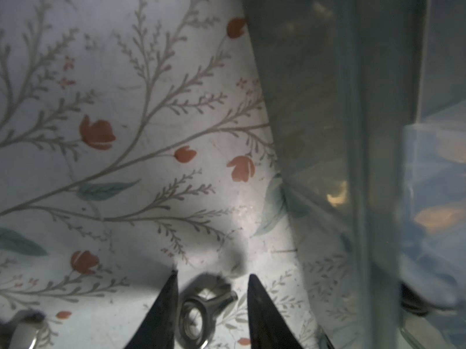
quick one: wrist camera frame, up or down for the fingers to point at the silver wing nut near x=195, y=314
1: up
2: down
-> 2
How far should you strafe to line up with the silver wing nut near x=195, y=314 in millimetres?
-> 8 millimeters to the left
